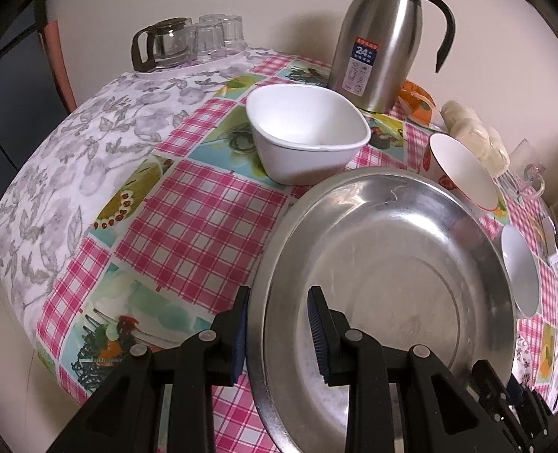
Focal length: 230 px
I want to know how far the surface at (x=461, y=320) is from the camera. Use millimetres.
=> Its depth is about 136 millimetres.
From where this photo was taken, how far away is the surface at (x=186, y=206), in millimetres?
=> I'd say 197 millimetres.
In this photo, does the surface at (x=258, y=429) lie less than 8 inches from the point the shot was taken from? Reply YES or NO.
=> YES
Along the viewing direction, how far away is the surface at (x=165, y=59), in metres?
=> Roughly 0.343 metres from the viewpoint.
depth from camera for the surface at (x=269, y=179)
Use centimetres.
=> Maybe 22.0 centimetres.
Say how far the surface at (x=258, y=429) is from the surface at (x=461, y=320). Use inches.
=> Looks like 7.2 inches.
